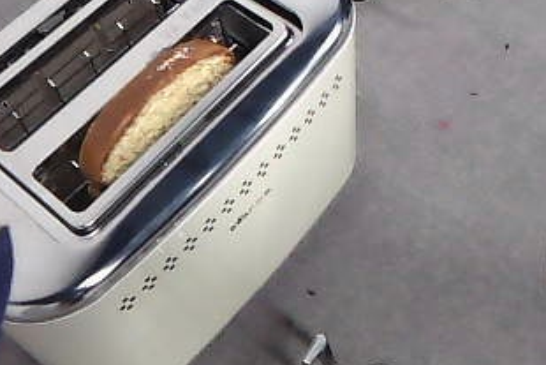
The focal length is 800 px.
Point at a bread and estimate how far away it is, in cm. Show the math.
Location: (189, 69)
Edges: (81, 169), (215, 42)
Size in pixels = √((215 − 81)² + (169 − 42)²) = 185 px
True size ≈ 9.5 cm
Depth = focal length × true size ÷ size in pixels = 800 × 9.5 ÷ 185 = 41.1 cm
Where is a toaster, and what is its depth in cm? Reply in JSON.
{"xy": [134, 272], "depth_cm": 36.8}
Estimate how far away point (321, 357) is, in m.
0.50
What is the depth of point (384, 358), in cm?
49.8
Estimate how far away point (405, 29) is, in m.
0.65
